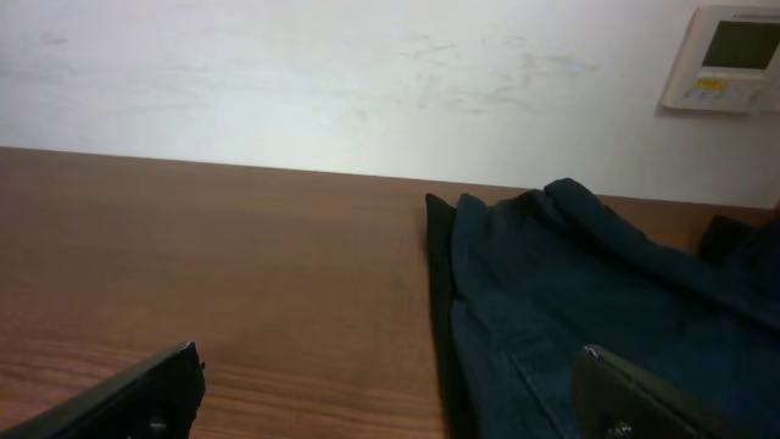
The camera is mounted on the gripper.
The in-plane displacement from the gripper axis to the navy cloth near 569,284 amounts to 17.9 cm right and 15.0 cm down.
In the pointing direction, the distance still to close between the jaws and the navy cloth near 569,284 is 25.6 cm.
